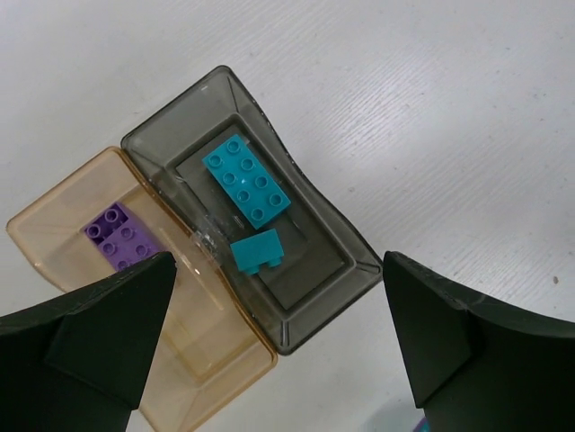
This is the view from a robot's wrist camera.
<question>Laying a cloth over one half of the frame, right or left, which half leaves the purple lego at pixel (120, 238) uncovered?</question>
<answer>right</answer>
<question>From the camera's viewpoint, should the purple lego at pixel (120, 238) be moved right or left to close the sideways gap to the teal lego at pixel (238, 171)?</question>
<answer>right</answer>
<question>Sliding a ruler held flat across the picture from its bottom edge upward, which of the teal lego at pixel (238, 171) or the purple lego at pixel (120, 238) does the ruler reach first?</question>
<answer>the purple lego</answer>
